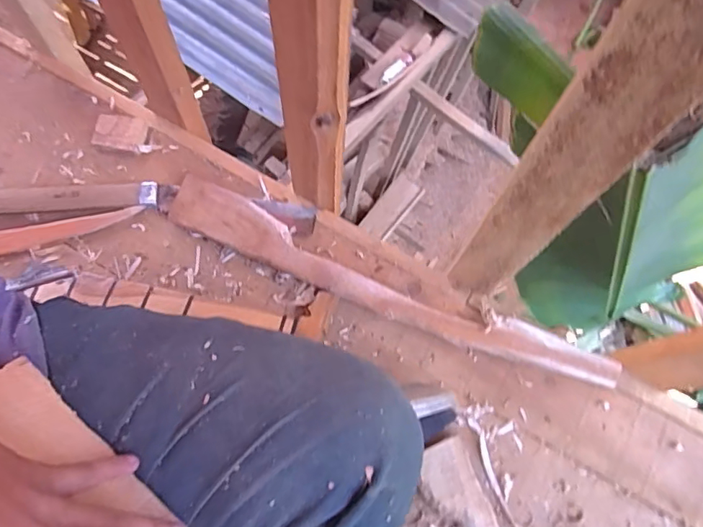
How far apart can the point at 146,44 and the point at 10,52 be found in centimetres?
29.5

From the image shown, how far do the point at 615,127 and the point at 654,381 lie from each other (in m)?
0.34

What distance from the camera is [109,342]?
1.221 ft

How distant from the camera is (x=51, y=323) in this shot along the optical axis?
1.311 feet

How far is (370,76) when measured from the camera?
5.826 feet

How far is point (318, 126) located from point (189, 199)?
7.96 inches

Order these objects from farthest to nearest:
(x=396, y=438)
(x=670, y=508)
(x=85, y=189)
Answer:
1. (x=85, y=189)
2. (x=670, y=508)
3. (x=396, y=438)

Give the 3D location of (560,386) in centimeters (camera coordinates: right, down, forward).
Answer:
(21.5, 12.6, 53.0)

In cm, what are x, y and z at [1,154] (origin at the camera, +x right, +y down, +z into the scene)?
(-41.6, -13.0, 61.3)

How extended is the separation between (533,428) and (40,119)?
67.1 centimetres

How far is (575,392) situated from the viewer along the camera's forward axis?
529 millimetres

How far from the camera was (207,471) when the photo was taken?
31.5cm

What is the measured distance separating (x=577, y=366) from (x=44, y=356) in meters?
0.48

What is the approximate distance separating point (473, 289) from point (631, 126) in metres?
0.31

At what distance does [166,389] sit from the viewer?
0.34m

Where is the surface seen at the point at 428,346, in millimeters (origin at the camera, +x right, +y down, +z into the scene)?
(82, 88, 544)

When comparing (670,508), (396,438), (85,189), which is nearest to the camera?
(396,438)

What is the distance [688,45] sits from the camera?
221 millimetres

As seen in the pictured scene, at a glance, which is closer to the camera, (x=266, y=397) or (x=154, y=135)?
(x=266, y=397)

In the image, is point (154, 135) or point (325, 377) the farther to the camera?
point (154, 135)

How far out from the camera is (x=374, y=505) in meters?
0.31

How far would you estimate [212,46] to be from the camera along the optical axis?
5.208 ft

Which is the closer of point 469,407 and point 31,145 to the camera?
point 469,407
